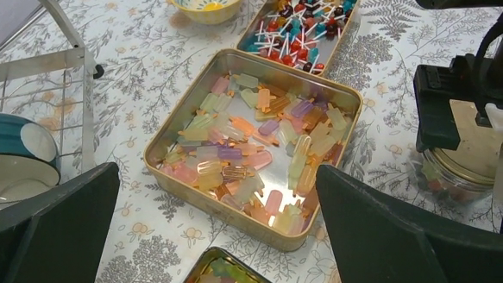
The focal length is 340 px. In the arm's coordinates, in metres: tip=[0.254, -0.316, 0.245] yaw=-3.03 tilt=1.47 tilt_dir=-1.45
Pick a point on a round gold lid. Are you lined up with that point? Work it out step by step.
Round gold lid: pixel (474, 158)
Where the gripper would land if lowered vertically: (237, 267)
Offset right in the image ≈ 0.213 m
Offset up in the image ≈ 0.080 m
Image right, in the arm's axes = (cos(yaw), sin(yaw)) = (cos(-3.03), sin(-3.03)) = (-0.994, -0.111)
Image up, in the arm's axes = (-sin(yaw), cos(yaw)) = (0.111, -0.994)
Move = offset right · image right + offset up · image up = 0.213 · (-0.994, -0.111) + 0.080 · (0.111, -0.994) = (-0.203, -0.103) m
Goal = tip + move = (0.254, -0.316) + (-0.203, -0.103) = (0.051, -0.419) m
Length of the move = √((-0.203)² + (-0.103)²) = 0.228 m
Lined up (within 0.02 m)? 0.228 ≥ 0.02, so no
